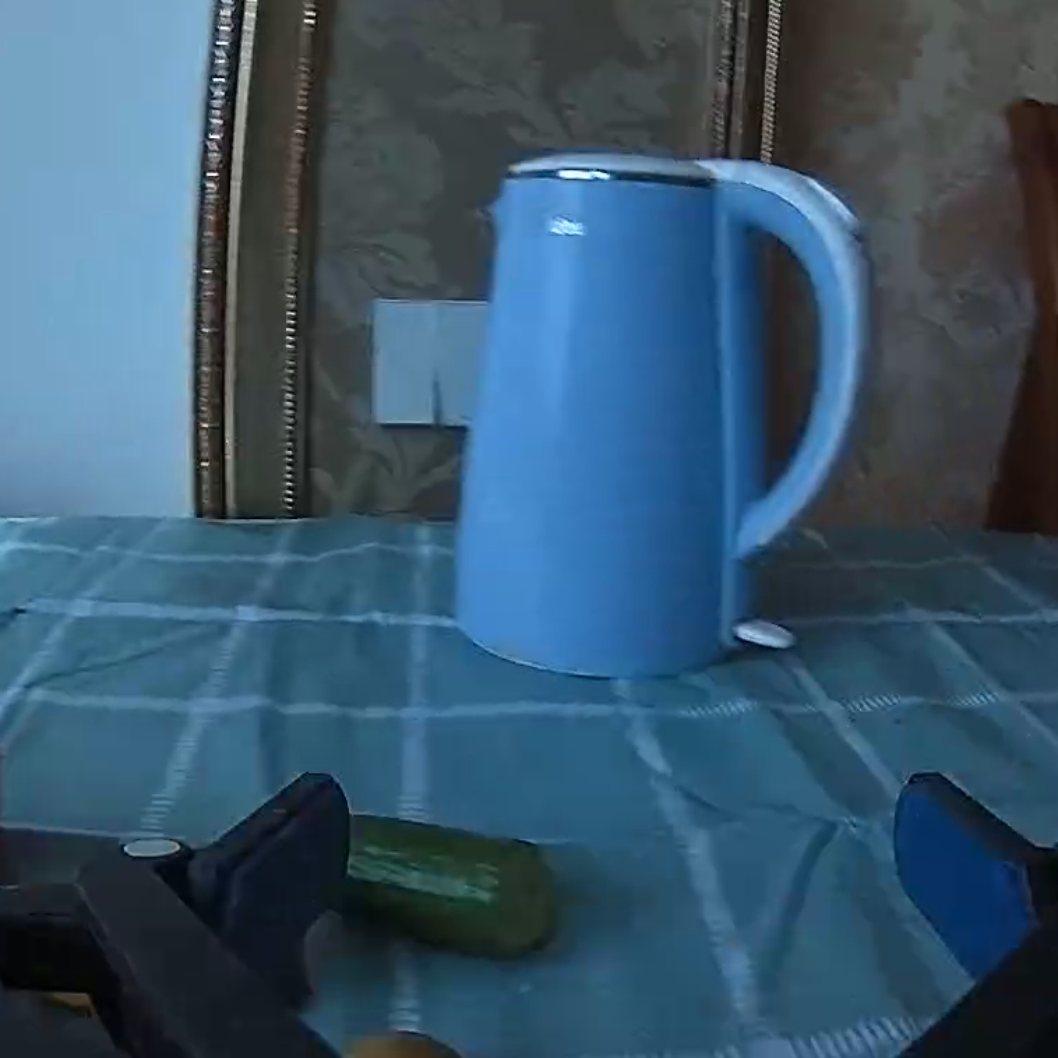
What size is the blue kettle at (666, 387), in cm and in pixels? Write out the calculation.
Physical size ≈ 23.1 cm
Endpoints: (632, 676), (693, 162)
Size in the image = √((693 − 632)² + (676 − 162)²) = 518 px
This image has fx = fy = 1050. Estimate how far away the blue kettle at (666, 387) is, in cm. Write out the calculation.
Distance from the camera = focal length × physical size / size in the image = 1050 × 23.1 / 518 = 46.8 cm
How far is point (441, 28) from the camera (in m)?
0.68
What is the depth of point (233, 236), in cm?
67.5
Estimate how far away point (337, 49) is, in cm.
66.7
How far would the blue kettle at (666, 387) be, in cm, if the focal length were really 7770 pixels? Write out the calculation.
Distance from the camera = focal length × physical size / size in the image = 7770 × 23.1 / 518 = 346.5 cm
